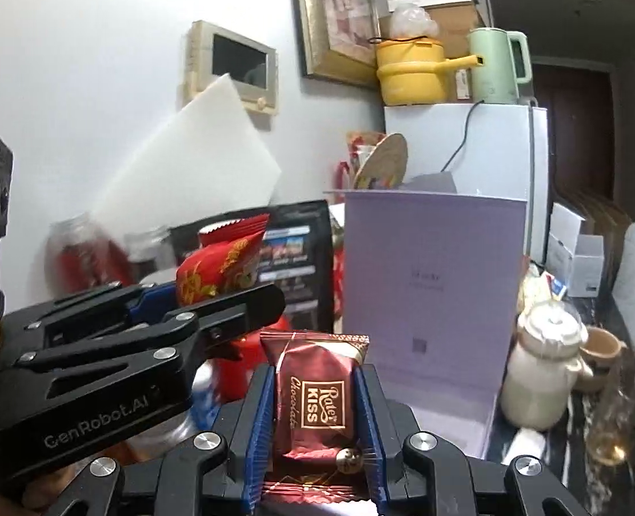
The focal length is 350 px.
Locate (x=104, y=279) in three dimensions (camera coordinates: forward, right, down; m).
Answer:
(0.387, -0.270, 0.024)

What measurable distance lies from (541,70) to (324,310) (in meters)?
3.823

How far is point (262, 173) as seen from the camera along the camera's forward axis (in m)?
0.656

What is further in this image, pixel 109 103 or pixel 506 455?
pixel 109 103

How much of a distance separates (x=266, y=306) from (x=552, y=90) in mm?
3994

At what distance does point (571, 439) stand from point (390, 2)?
53.68 inches

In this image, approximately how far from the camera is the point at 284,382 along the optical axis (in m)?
0.106

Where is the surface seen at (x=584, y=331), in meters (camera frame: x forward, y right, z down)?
(0.323, 0.318, 0.081)

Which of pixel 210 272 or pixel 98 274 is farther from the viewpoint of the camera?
pixel 98 274

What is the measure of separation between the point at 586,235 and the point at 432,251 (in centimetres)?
53.3

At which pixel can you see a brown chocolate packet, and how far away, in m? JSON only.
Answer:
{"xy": [314, 394], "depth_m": 0.103}

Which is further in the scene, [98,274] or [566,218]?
[566,218]

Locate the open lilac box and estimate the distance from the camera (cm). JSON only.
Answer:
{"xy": [431, 291], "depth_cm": 39.9}

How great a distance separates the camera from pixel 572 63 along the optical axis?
2475 millimetres

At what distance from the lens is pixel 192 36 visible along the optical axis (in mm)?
493

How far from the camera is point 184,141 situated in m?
0.505

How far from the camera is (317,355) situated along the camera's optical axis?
11.4 cm

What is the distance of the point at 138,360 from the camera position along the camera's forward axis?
8.8cm

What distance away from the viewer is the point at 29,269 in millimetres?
334
